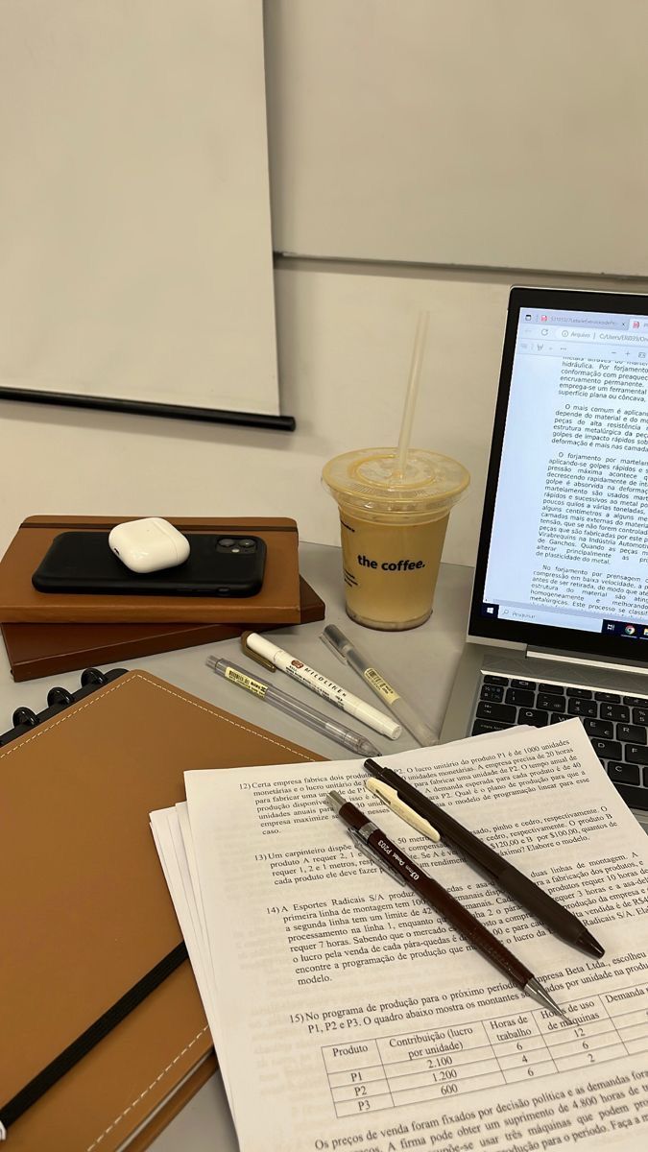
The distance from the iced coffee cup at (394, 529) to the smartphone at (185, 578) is 12.9 cm.
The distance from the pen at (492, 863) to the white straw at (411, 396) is 29.0 cm.
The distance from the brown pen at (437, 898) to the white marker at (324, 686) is 18.4 cm.
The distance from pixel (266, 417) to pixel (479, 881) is 46.1 cm.
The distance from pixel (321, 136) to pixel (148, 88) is 12.7 cm.
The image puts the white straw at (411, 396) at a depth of 66.4 cm.
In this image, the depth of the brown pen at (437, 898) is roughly 48.3 cm.
